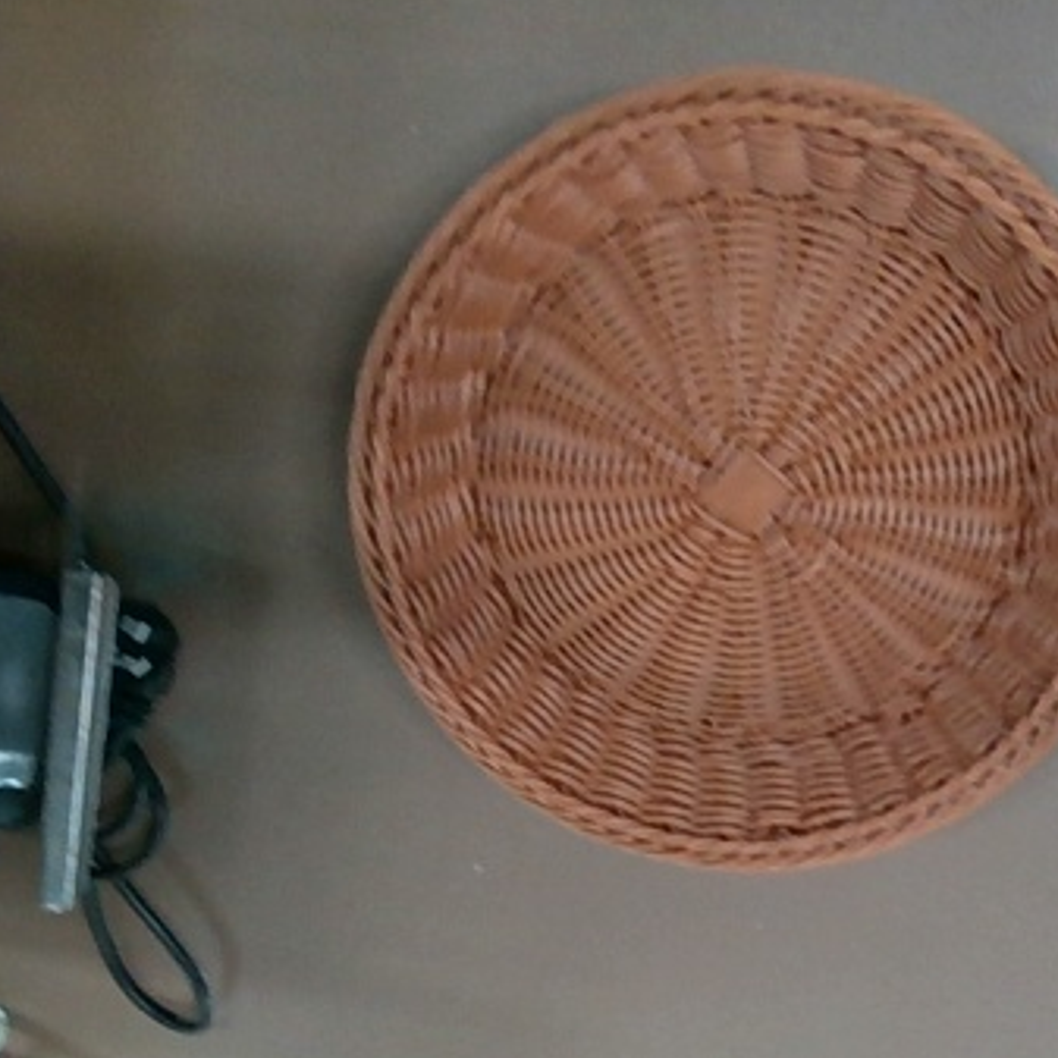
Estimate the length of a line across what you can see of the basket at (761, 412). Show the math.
Real span ≈ 29.0 cm
Opposite edges: (756, 73), (756, 868)
Span in pixels = 868 - 73 = 795 px
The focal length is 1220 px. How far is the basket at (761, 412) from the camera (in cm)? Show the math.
Depth = focal length · real span / span in pixels = 1220 · 29.0 / 795 = 44.5 cm
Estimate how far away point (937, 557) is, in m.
0.48
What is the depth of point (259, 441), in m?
0.51
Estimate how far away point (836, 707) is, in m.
0.51
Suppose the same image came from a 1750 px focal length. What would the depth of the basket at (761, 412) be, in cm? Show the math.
Depth = focal length · real span / span in pixels = 1750 · 29.0 / 795 = 63.8 cm
